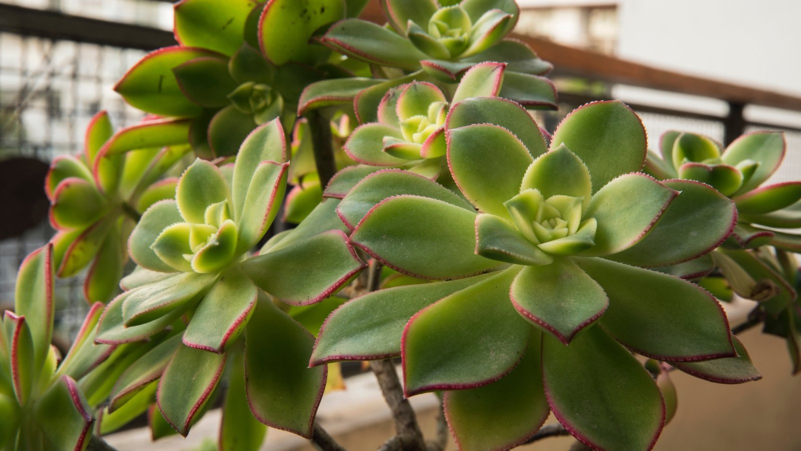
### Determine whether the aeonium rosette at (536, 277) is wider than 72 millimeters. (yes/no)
yes

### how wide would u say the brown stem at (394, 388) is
11 millimeters

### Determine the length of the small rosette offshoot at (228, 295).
126 millimeters

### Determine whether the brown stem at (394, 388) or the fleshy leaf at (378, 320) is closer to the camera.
the fleshy leaf

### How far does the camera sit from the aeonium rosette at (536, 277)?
338 millimeters

